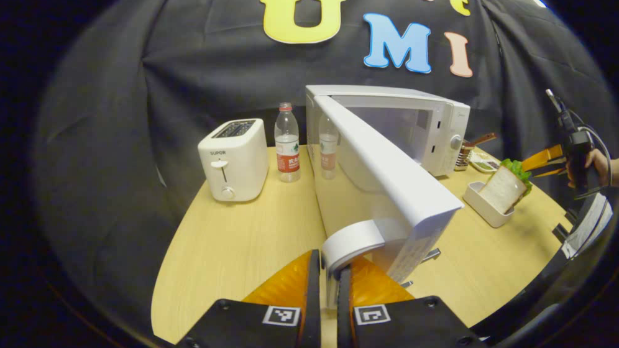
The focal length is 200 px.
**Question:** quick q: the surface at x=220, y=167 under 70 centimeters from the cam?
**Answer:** yep

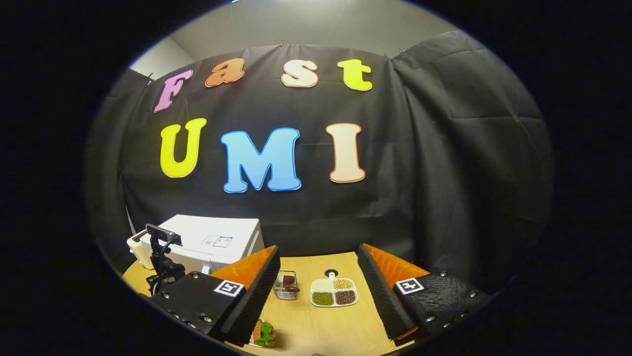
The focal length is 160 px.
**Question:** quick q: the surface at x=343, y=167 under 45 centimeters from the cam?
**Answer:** nope

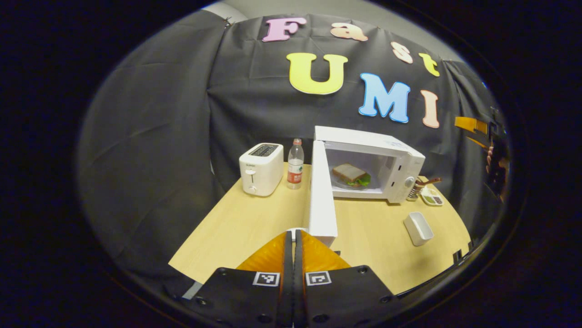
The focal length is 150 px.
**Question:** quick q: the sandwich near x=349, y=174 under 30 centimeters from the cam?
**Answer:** nope

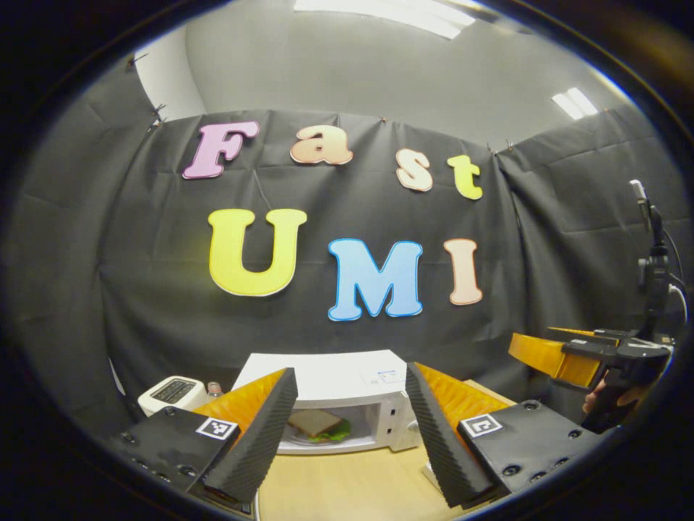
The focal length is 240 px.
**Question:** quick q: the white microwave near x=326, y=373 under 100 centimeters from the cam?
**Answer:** yep

